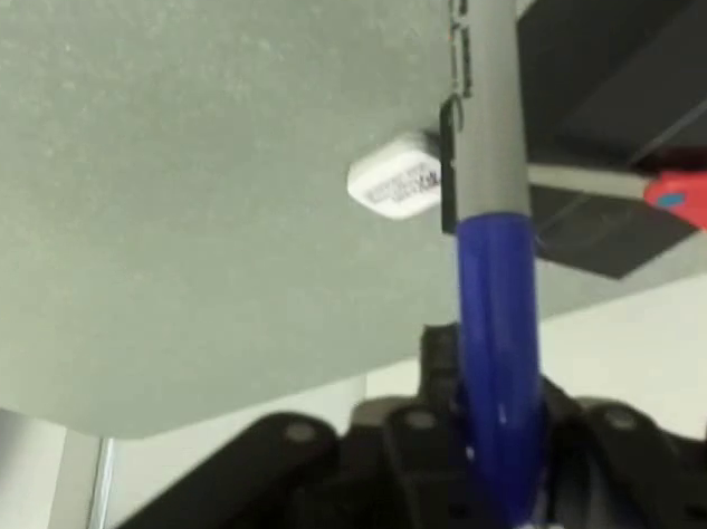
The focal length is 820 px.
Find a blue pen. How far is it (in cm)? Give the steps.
Pixel: (490, 153)
Edge pixels: (456, 202), (528, 197)
Span in the image = sqrt((528 - 456)^2 + (202 - 197)^2) = 72 px
Actual span: about 1.2 cm
Distance from the camera = focal length * actual span / span in the image = 820 * 1.2 / 72 = 13.7 cm
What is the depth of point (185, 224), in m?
0.54
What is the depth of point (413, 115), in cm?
42.7
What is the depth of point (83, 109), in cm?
43.7
